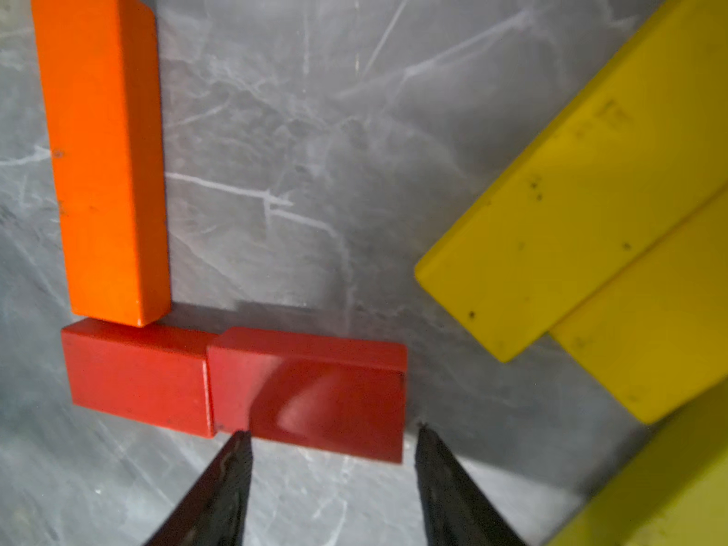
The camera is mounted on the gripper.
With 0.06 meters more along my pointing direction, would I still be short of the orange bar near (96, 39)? Nope.
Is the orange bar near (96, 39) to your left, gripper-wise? Yep.
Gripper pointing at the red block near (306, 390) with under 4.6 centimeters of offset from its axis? Yep.
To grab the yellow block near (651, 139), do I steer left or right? Right.
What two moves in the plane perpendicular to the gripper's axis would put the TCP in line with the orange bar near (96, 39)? Left by 0.062 meters, up by 0.103 meters.
